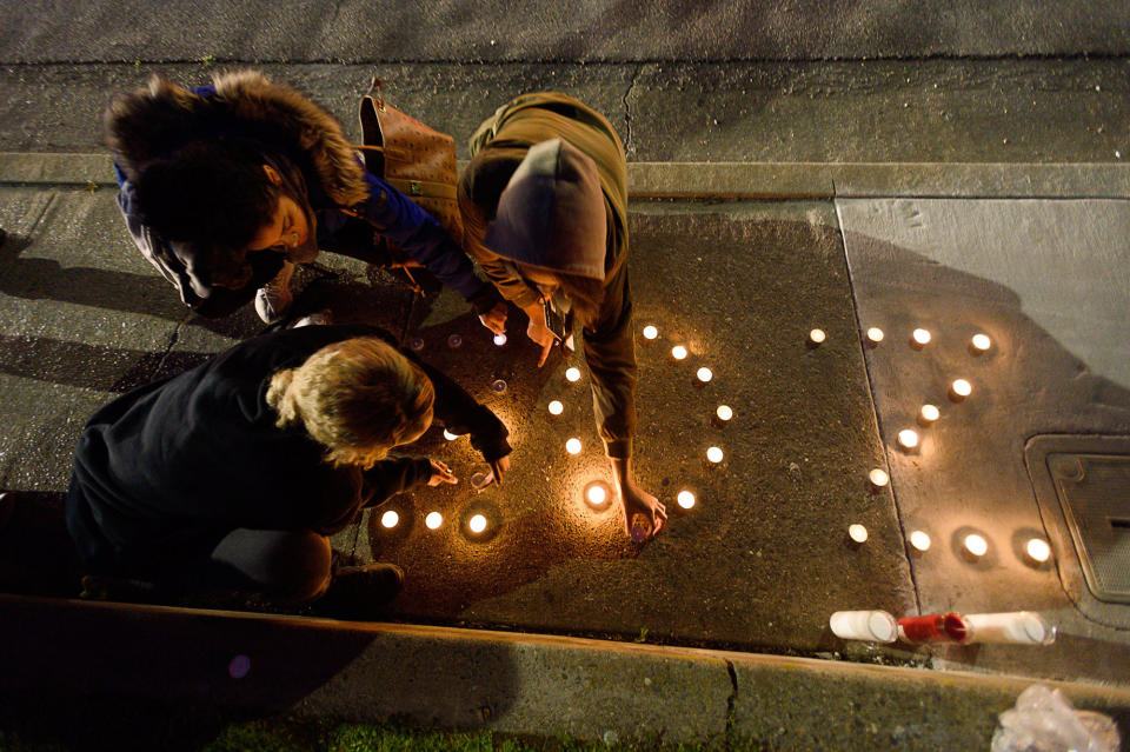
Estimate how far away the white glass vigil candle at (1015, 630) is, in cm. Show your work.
Edge pixels: (964, 626), (1056, 629)
Actual span ≈ 35.0 cm
Span in pixels = √((1056 − 964)² + (629 − 626)²) = 92 px
Focal length ≈ 490 px
Distance from the camera = focal length × actual span ÷ span in pixels = 490 × 35.0 ÷ 92 = 186.4 cm
